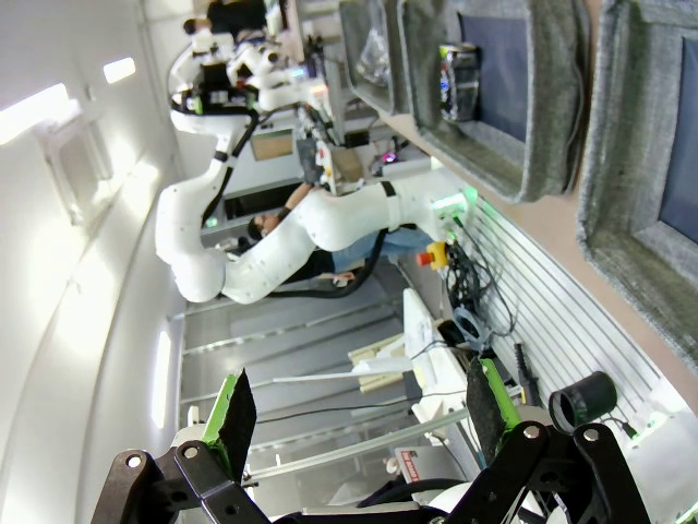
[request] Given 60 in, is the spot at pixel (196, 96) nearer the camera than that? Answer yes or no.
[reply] Yes
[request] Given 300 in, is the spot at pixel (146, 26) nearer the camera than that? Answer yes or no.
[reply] Yes
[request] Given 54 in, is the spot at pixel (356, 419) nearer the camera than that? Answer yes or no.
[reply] No
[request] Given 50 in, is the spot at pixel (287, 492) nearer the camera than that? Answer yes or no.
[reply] No
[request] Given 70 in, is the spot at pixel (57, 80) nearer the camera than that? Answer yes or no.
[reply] No
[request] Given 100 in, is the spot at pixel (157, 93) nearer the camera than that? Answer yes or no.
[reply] No
